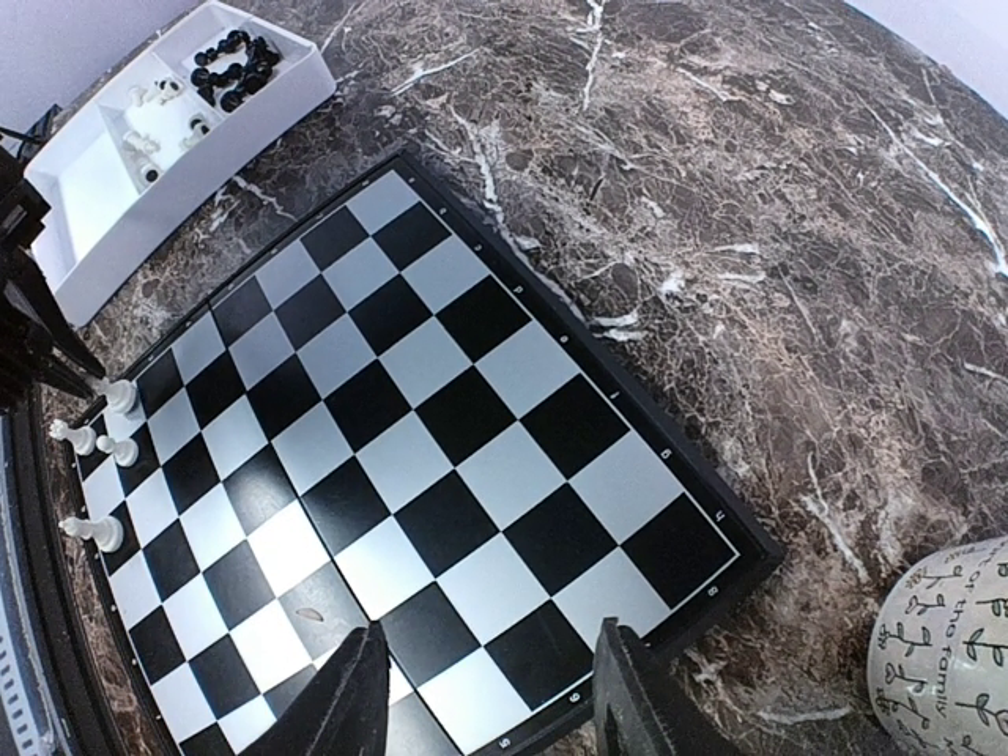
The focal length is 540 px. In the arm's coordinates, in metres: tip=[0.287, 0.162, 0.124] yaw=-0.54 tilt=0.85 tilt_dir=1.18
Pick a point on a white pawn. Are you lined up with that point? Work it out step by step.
White pawn: at (82, 437)
Where the gripper would land if lowered straight down: (539, 623)
Error right in the picture ≈ -0.257 m
Error up in the picture ≈ 0.078 m
Picture right, in the arm's axes = (cos(yaw), sin(yaw)) = (cos(-0.54), sin(-0.54)) = (0.858, -0.514)
Picture up, in the arm's axes = (-sin(yaw), cos(yaw)) = (0.514, 0.858)
Move = error right × picture right + error up × picture up = -0.257 × (0.858, -0.514) + 0.078 × (0.514, 0.858) = (-0.180, 0.199) m
Goal = tip + move = (0.287, 0.162) + (-0.180, 0.199) = (0.107, 0.361) m
Length of the move = √((-0.180)² + 0.199²) = 0.268 m
Lined up (within 0.02 m)? 0.268 ≥ 0.02, so no
